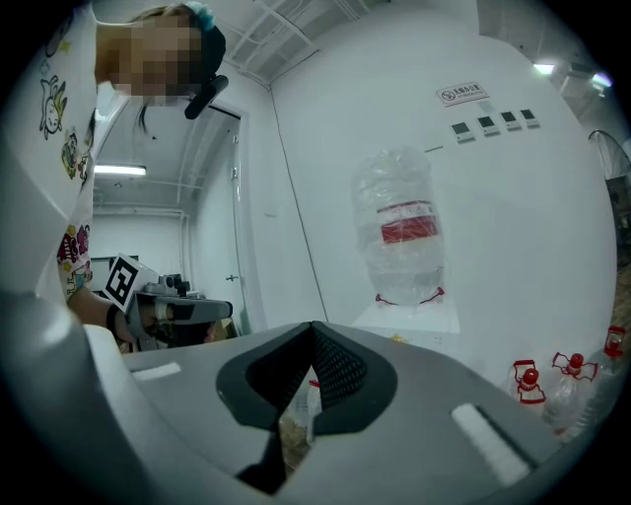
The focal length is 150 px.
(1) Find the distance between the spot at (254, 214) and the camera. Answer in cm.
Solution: Roughly 93 cm from the viewpoint.
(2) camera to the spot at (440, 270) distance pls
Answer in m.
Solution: I'd say 0.35 m.
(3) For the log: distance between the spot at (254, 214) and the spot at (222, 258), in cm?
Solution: Roughly 139 cm in a straight line.
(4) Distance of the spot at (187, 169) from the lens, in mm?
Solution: About 2360 mm from the camera.
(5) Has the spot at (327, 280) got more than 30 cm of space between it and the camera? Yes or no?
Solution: Yes
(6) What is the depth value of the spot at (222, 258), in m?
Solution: Somewhere near 1.92 m.
